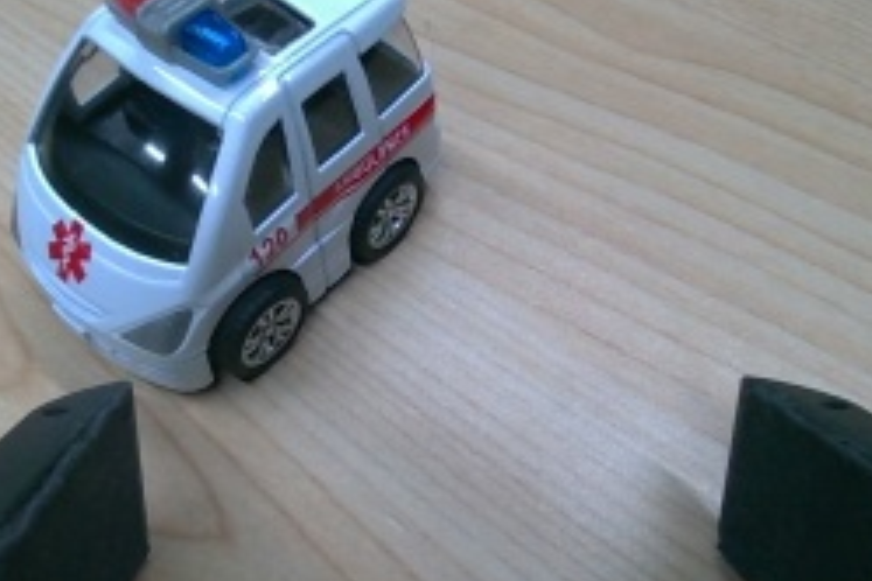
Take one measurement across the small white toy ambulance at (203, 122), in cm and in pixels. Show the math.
True size ≈ 5.0 cm
Edges: (91, 11), (349, 268)
Apparent size = √((349 − 91)² + (268 − 11)²) = 364 px
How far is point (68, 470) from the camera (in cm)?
7.1
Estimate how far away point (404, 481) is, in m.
0.11
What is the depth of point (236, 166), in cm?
9.2
